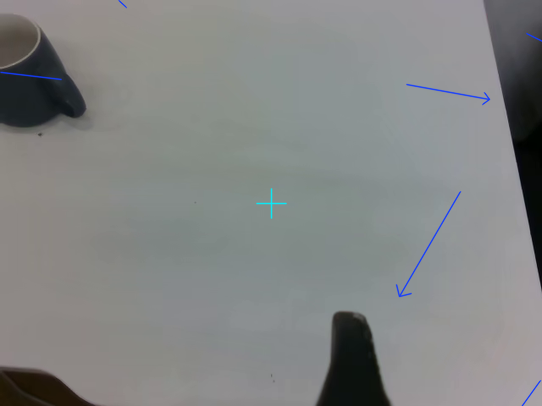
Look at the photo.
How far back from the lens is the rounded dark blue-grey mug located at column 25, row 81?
approx. 50.0 centimetres

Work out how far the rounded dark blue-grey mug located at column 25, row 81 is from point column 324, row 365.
approx. 38.7 centimetres

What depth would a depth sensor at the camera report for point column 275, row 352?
approx. 45.2 centimetres

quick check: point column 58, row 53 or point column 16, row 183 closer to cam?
point column 16, row 183

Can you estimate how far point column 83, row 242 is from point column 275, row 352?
approx. 20.9 centimetres

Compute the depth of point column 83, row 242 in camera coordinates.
approx. 49.4 centimetres

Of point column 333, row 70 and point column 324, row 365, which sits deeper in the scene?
point column 333, row 70

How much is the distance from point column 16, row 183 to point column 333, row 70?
approx. 36.6 centimetres

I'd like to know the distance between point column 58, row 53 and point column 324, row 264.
approx. 39.3 centimetres

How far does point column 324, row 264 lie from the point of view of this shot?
approx. 49.2 centimetres

